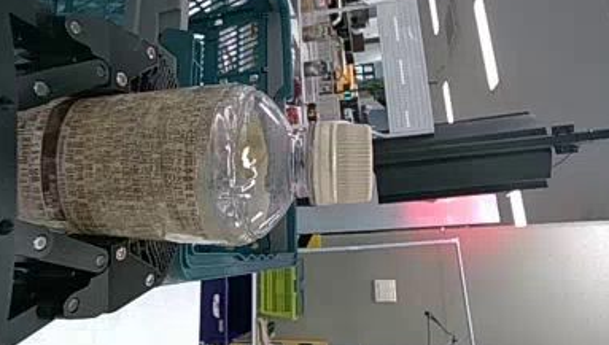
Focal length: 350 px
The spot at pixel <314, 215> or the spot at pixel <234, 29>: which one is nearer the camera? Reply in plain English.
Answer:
Checking the spot at pixel <314, 215> against the spot at pixel <234, 29>, the one with less depth is the spot at pixel <234, 29>.
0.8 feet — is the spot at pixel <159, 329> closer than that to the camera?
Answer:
no
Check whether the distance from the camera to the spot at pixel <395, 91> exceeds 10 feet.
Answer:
no
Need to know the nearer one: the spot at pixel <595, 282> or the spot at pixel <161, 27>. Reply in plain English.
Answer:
Between the spot at pixel <595, 282> and the spot at pixel <161, 27>, the one more in the foreground is the spot at pixel <161, 27>.
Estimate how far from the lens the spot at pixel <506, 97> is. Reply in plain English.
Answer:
The z-distance from the camera to the spot at pixel <506, 97> is 12.4 feet.
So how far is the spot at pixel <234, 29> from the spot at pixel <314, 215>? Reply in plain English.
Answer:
The Euclidean distance from the spot at pixel <234, 29> to the spot at pixel <314, 215> measures 5.8 feet.
